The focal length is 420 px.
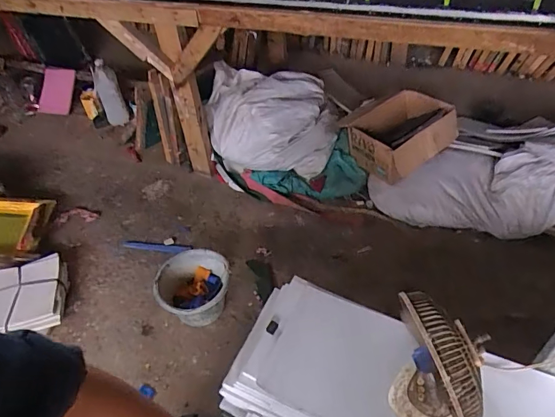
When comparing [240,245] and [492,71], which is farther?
[492,71]

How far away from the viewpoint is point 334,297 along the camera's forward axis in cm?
102.6

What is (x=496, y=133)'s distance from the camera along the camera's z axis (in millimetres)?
1854

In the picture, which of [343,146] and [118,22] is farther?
[343,146]

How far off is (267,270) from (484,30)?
102.2 cm

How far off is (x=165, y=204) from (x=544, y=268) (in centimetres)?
146.8

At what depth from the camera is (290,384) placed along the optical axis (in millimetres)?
892

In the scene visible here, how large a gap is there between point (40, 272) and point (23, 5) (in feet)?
3.395

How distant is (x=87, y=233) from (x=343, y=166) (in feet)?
3.608

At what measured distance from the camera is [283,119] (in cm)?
172.7

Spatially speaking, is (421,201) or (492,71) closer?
(421,201)

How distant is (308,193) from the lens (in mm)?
1775

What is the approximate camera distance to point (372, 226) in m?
1.750

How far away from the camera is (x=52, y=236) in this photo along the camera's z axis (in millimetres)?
1754

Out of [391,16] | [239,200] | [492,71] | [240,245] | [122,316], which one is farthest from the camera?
[492,71]

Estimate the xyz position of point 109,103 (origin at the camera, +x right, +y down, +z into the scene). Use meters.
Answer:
(-0.927, -0.576, 2.333)

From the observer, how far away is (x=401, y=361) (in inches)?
34.43

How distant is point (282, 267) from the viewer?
62.02 inches

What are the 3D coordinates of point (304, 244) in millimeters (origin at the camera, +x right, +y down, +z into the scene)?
(107, 140, 1634)

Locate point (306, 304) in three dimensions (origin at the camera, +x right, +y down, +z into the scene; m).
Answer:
(0.069, 0.232, 1.015)

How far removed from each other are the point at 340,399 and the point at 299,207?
101.9 cm

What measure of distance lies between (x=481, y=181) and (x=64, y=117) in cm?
220.7

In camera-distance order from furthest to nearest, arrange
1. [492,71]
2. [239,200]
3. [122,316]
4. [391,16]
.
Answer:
[492,71]
[239,200]
[122,316]
[391,16]
